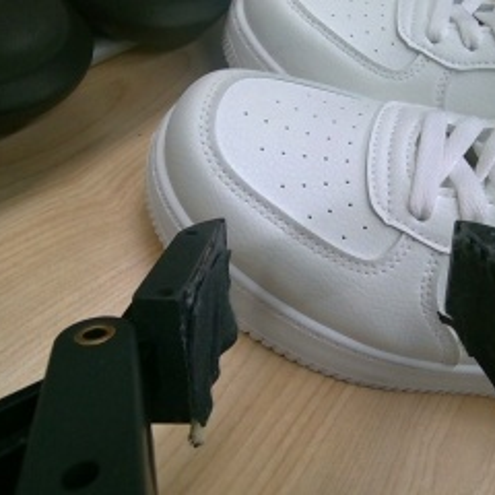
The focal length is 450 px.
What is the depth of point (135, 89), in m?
0.216
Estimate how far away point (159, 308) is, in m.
0.072
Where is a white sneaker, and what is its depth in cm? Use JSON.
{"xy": [333, 172], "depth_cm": 14.7}
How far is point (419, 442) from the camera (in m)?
0.177
